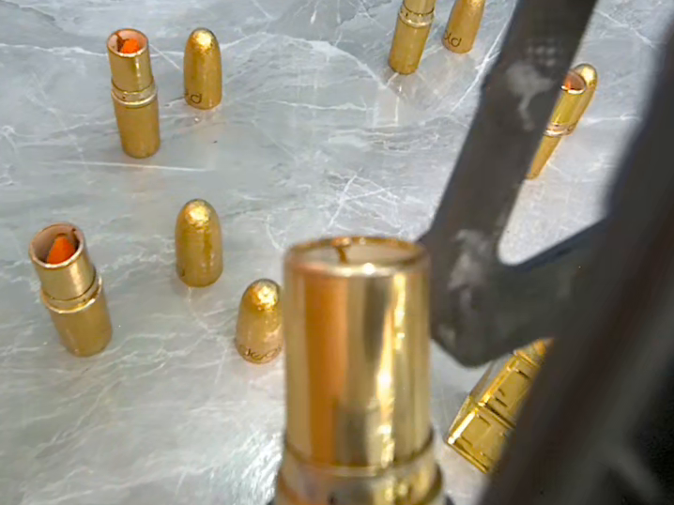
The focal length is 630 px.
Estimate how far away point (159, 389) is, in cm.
23.7
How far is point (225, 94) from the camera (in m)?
0.333
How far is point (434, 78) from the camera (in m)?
0.369
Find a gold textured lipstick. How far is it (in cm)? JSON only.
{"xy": [359, 483], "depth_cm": 6.5}
